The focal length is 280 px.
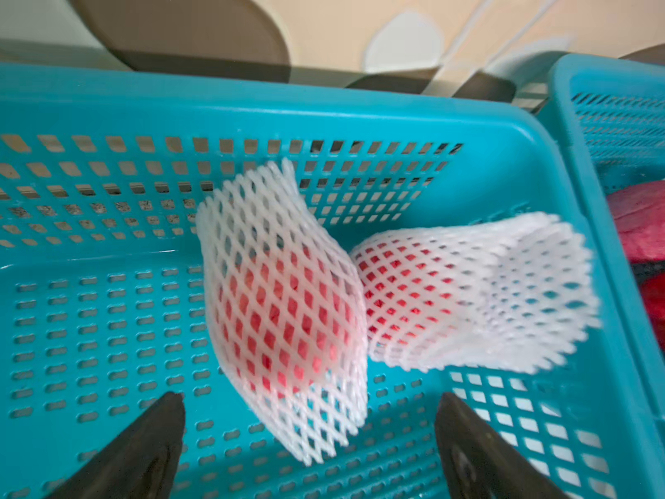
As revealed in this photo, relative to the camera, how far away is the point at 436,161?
173 mm

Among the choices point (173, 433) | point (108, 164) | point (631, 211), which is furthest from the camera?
point (631, 211)

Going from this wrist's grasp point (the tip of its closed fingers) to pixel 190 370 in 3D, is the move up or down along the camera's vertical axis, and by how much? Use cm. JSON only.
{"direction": "down", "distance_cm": 2.2}

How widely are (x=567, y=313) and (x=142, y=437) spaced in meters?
0.15

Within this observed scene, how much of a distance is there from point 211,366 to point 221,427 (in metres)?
0.04

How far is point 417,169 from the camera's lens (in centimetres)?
17.5

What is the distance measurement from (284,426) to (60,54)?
0.619ft

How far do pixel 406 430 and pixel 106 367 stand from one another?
20.5cm

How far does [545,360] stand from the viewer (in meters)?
0.12

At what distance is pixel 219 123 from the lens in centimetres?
10.9

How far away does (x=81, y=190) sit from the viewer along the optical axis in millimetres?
124

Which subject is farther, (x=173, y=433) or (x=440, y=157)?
(x=440, y=157)

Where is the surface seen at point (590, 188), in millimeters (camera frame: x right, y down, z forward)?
(146, -33, 171)

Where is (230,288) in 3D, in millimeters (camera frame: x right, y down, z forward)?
(-47, 17, 123)

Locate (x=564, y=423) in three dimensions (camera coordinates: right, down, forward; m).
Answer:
(0.125, 0.088, 0.163)

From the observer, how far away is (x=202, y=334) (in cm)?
17.6

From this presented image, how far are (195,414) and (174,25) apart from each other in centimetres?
19.6

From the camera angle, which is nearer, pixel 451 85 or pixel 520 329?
pixel 520 329

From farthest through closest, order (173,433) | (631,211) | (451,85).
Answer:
(631,211) > (451,85) > (173,433)

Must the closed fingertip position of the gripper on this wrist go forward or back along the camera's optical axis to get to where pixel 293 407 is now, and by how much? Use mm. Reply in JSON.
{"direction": "forward", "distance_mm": 27}

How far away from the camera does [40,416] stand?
0.14 metres

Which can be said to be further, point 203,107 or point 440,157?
point 440,157

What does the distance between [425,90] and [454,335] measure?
16.5 cm

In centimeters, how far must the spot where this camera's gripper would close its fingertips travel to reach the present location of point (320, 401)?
2.9

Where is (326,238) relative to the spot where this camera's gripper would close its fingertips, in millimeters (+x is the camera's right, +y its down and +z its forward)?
(4, -55, 42)

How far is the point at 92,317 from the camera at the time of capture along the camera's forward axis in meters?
0.16

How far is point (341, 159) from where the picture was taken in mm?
149
